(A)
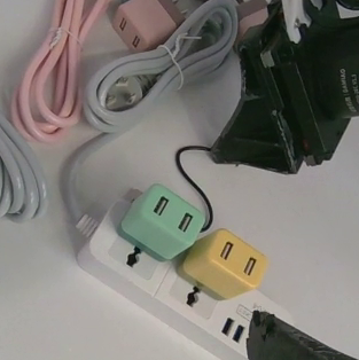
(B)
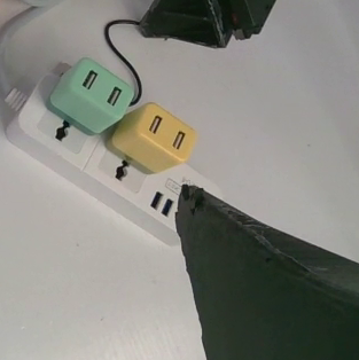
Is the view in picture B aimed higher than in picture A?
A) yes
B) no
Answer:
B) no
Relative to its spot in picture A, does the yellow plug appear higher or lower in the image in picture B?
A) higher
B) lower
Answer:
A) higher
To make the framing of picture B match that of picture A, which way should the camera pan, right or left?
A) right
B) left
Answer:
B) left
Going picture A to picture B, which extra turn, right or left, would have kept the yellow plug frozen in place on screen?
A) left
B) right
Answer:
A) left
